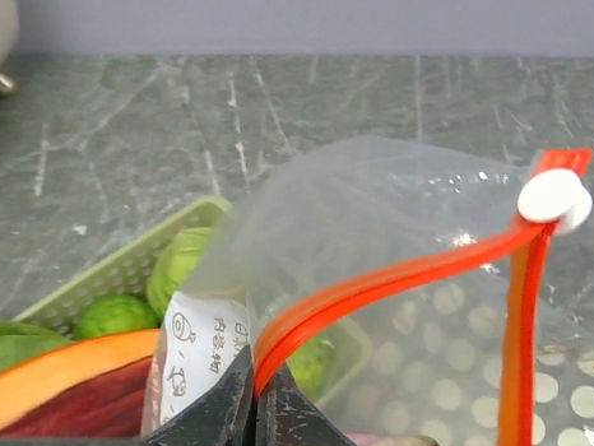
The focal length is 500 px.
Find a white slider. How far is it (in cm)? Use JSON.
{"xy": [556, 194], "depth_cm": 12.9}
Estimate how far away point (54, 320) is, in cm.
40.6
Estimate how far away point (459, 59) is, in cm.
71.8
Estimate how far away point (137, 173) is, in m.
0.557
